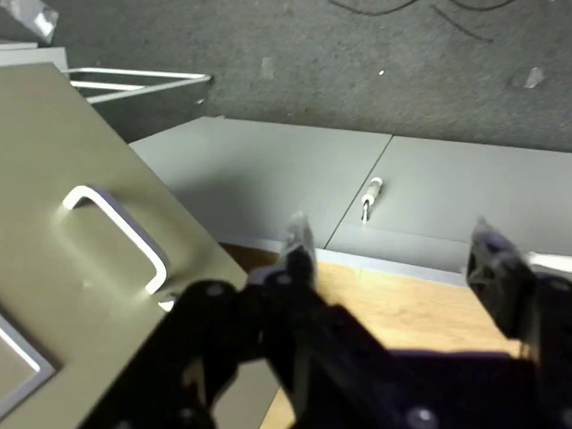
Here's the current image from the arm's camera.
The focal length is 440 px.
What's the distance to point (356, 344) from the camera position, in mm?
Somewhere near 89 mm.
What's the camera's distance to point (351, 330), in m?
Close to 0.09 m.
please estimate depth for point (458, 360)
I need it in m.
Its depth is about 0.09 m.
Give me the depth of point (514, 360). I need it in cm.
Maybe 9 cm.
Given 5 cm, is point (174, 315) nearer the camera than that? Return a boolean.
false
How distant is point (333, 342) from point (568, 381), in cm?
That's roughly 4 cm.
